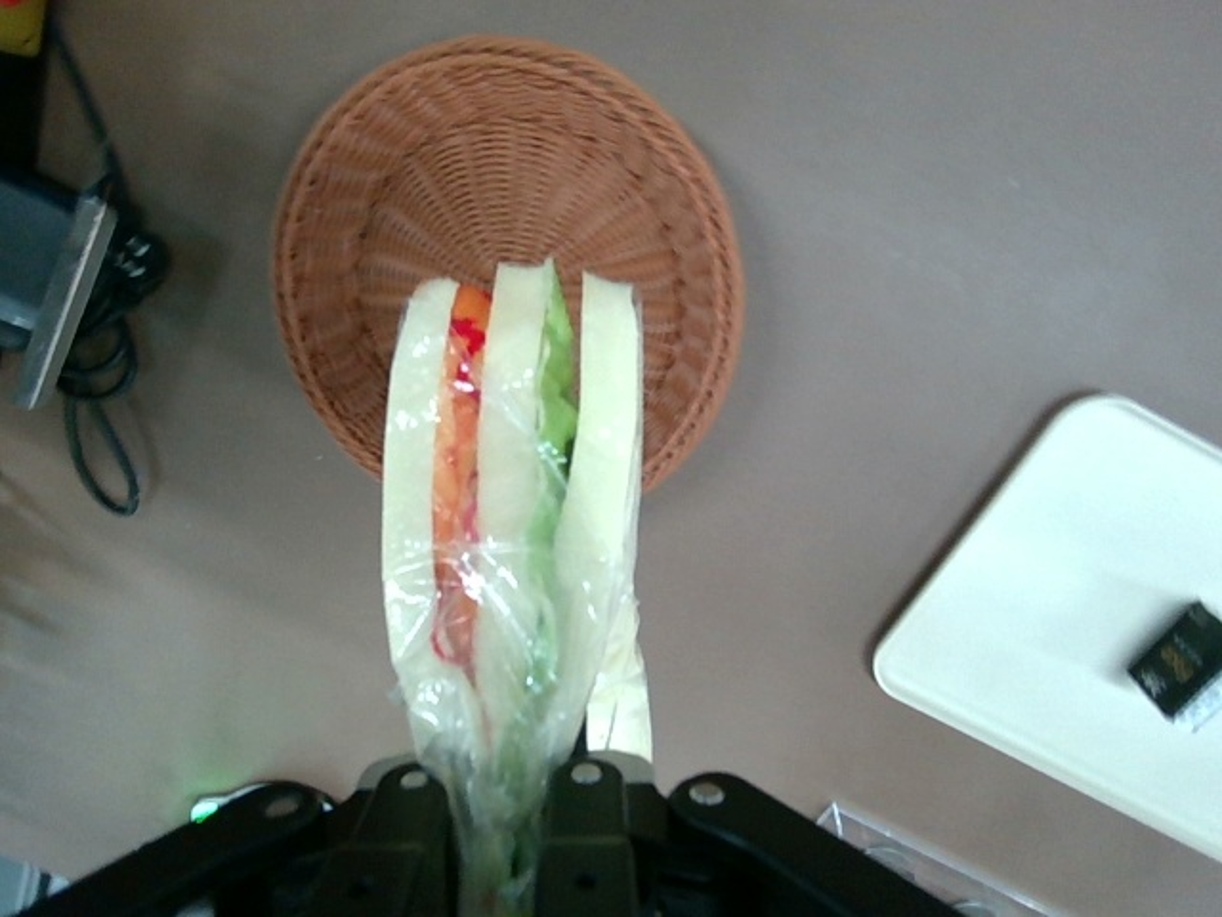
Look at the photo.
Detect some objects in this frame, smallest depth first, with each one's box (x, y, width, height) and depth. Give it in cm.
- brown wicker basket: [275, 36, 468, 453], 46.4 cm
- small black box: [1128, 602, 94, 128], 50.9 cm
- white plastic tray: [874, 395, 348, 465], 54.4 cm

